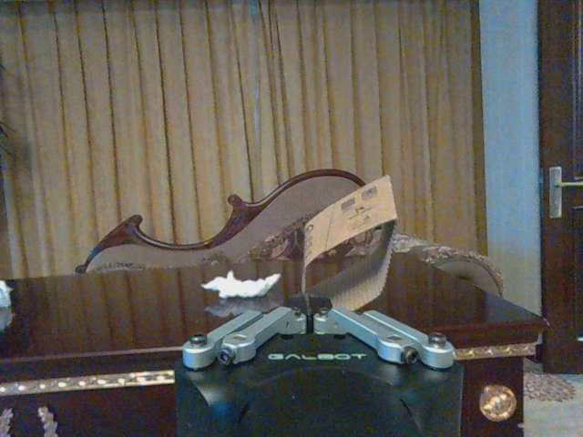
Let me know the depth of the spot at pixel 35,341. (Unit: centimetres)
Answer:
Roughly 43.5 cm.
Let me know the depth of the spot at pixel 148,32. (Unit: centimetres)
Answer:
Roughly 239.6 cm.
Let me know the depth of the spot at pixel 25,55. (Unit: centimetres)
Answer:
Roughly 237.2 cm.
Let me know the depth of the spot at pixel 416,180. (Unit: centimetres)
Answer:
Roughly 257.4 cm.
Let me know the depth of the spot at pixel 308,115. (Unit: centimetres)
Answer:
Roughly 250.2 cm.
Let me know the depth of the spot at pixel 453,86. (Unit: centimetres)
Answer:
Roughly 253.2 cm.
